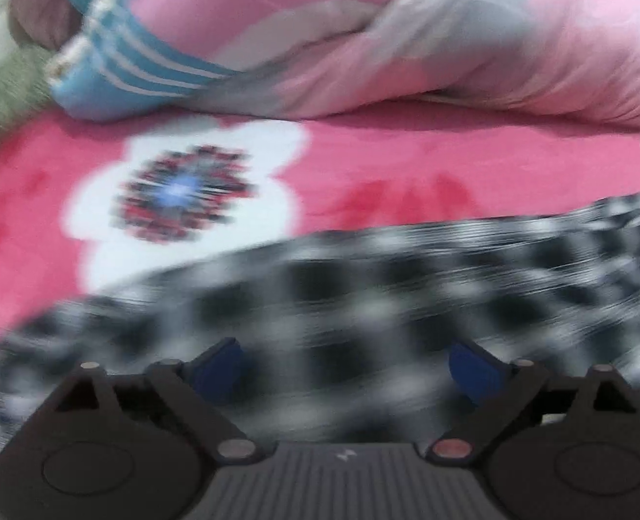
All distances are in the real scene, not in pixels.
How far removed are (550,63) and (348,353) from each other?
34.3 cm

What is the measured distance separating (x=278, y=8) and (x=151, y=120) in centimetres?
21.0

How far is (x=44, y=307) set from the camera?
0.248 meters

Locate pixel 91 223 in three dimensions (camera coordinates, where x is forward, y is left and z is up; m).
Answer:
(0.301, 0.217, 0.034)

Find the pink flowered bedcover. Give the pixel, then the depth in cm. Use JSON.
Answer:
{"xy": [391, 157], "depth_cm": 33.3}

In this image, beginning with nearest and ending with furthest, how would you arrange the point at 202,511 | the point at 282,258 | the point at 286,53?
the point at 202,511 < the point at 282,258 < the point at 286,53

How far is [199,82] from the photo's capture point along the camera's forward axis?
0.331 m

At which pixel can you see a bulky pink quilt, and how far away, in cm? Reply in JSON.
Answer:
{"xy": [514, 20], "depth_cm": 24.9}

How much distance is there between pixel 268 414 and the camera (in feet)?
0.610

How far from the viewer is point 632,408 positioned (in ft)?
0.190

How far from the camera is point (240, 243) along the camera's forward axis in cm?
28.0

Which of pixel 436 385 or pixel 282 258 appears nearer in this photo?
pixel 436 385

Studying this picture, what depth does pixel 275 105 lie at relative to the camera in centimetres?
35.8

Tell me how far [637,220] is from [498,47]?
0.721 feet

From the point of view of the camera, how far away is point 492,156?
0.334 m

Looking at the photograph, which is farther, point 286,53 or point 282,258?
point 286,53

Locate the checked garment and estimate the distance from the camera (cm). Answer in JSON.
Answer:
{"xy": [391, 284], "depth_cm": 23.6}

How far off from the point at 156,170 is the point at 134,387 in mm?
300

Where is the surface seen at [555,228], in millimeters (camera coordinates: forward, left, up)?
(260, -194, 26)

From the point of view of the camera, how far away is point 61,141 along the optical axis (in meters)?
0.387
